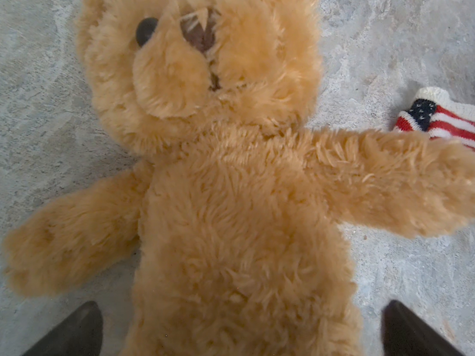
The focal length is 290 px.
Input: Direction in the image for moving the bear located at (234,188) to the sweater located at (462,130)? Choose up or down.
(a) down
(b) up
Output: (b) up
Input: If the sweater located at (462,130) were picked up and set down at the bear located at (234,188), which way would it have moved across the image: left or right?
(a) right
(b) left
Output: (b) left
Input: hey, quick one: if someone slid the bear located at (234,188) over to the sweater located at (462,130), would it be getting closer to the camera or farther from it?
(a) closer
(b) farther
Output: (b) farther
